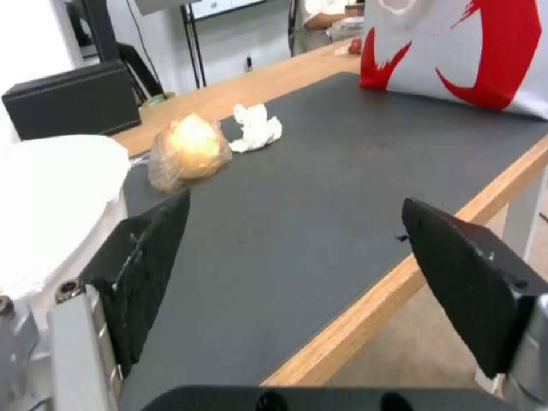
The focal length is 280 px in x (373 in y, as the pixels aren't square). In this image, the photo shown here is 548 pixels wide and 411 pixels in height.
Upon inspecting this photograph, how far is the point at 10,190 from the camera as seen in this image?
0.776 feet

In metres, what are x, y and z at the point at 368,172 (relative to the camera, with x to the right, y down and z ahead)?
(0.110, -0.030, 0.320)

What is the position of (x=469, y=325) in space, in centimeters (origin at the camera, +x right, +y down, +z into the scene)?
(6.3, 2.9, 8.8)

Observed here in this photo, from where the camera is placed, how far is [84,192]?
0.234 m

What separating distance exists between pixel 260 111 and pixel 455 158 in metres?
0.256

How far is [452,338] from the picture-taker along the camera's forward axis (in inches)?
39.79

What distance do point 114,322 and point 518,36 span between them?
448 mm

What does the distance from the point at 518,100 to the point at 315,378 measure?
1.240ft

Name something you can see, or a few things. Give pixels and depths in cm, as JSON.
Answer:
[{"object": "wrapped beige bun", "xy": [188, 150], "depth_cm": 34.1}, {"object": "crumpled white tissue", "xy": [257, 127], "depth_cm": 40.1}, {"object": "bowl", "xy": [51, 205], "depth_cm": 24.3}]

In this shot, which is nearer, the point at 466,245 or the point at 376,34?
the point at 466,245

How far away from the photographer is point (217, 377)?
17.6cm

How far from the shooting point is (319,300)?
0.206 meters

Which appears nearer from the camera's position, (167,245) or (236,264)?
(167,245)

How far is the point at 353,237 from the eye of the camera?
0.248 metres

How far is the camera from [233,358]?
0.183m

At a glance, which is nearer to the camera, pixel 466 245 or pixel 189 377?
pixel 466 245

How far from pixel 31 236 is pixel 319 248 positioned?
0.847 ft

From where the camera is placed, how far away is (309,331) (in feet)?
0.622
